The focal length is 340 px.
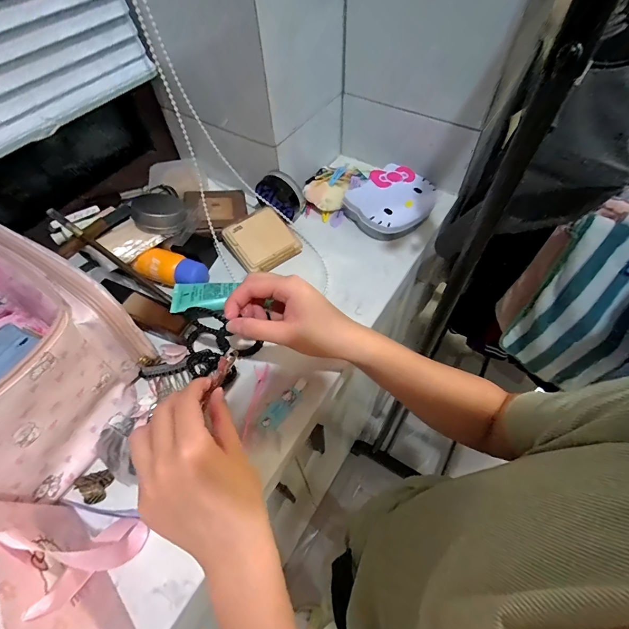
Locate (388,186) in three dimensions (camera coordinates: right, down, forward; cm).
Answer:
(10.1, -17.4, 47.0)

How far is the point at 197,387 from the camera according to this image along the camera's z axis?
0.840ft

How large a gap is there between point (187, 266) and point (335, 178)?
0.819ft

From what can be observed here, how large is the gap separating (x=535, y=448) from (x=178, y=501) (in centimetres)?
28.0

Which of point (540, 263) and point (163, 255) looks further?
point (540, 263)

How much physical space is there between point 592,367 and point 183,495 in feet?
2.54

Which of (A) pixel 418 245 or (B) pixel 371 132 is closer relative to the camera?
(A) pixel 418 245

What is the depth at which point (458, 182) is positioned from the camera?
1.728 feet

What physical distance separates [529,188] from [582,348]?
1.386 feet

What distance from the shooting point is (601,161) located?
0.35m

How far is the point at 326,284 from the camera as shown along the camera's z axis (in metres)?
0.42

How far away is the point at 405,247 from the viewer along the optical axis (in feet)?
1.45

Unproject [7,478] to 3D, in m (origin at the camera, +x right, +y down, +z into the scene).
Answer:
(-0.222, 0.119, 0.248)

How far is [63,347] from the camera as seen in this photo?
25.3 cm

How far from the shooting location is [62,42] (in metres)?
0.41

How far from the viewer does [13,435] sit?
0.793 ft

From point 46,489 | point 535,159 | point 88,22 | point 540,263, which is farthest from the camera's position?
point 540,263

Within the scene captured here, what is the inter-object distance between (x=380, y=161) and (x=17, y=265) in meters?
0.49

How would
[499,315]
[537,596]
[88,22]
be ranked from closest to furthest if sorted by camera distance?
1. [537,596]
2. [88,22]
3. [499,315]

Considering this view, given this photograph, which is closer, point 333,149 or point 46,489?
point 46,489

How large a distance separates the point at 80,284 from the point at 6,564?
0.19 metres

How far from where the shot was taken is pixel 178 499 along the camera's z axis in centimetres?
21.6

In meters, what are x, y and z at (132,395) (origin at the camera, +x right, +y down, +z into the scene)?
(-0.184, 0.082, 0.348)
